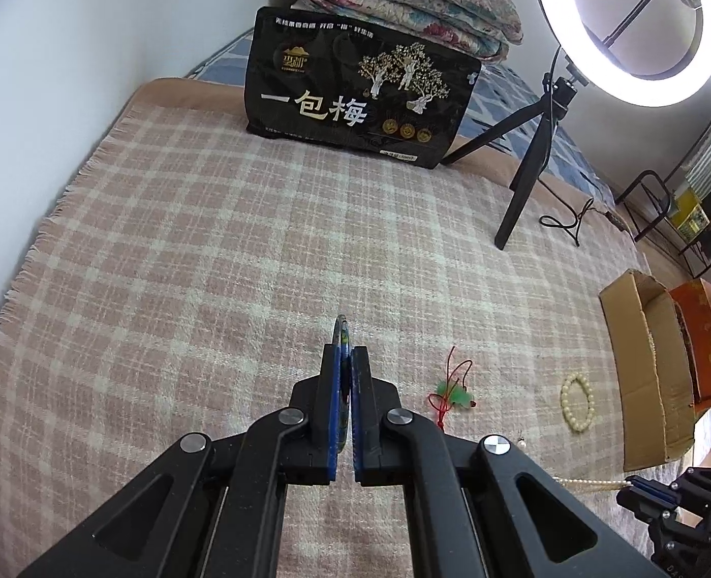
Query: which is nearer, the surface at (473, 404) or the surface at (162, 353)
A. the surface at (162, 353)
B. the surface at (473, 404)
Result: A. the surface at (162, 353)
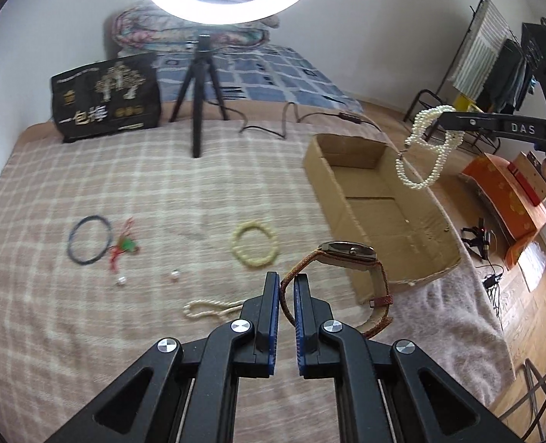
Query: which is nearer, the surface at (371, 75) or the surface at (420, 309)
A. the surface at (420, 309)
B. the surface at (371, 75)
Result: A. the surface at (420, 309)
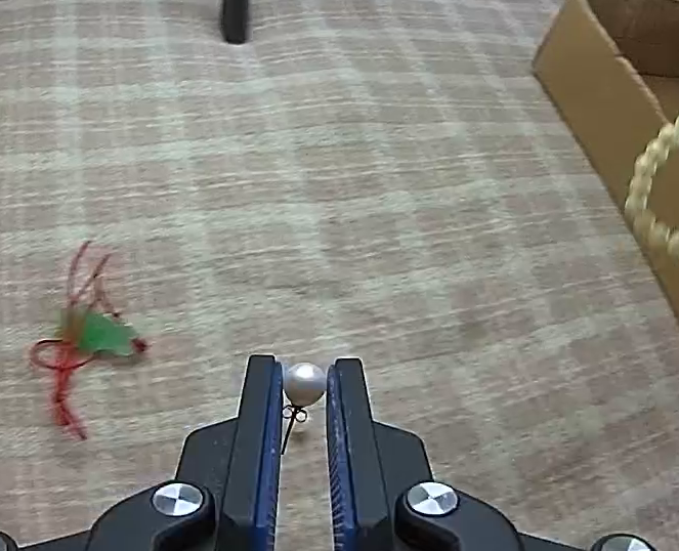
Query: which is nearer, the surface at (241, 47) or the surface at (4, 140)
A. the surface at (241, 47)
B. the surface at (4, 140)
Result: B. the surface at (4, 140)
